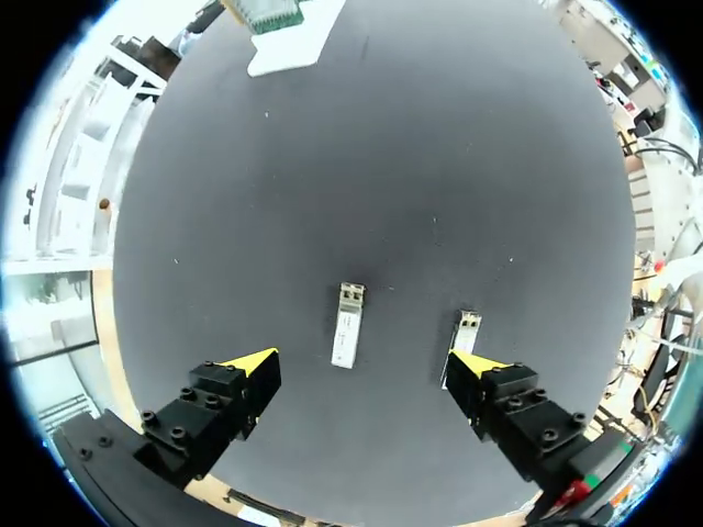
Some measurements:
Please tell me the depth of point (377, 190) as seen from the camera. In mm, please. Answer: 149 millimeters.
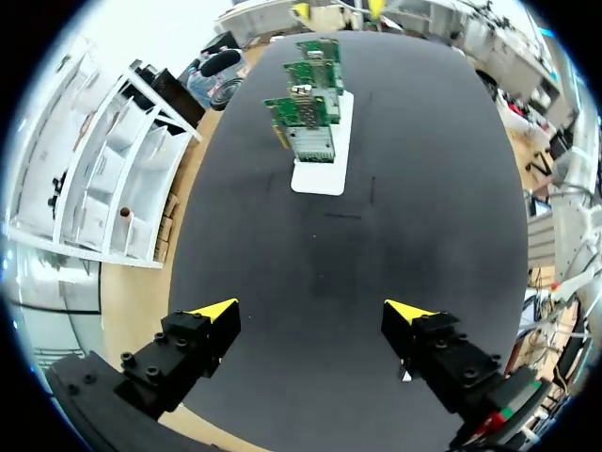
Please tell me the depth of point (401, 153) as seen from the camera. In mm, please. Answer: 282 millimeters.
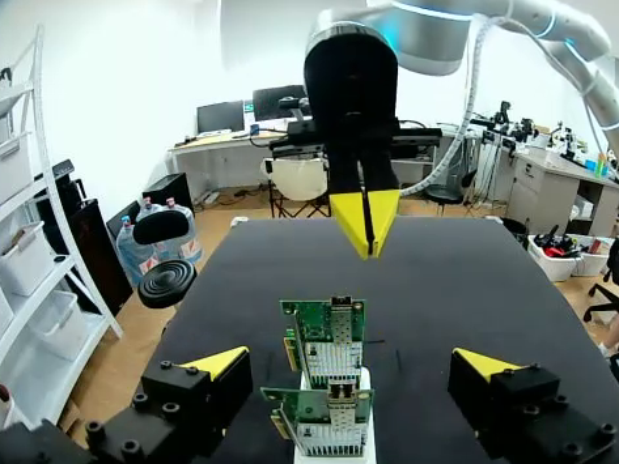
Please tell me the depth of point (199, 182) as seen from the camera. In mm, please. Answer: 3139 millimeters.
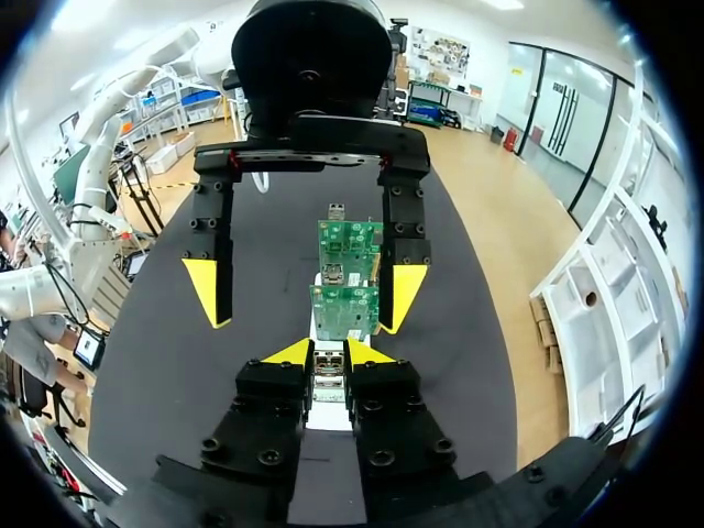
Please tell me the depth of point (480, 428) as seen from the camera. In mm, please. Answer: 198 millimeters.
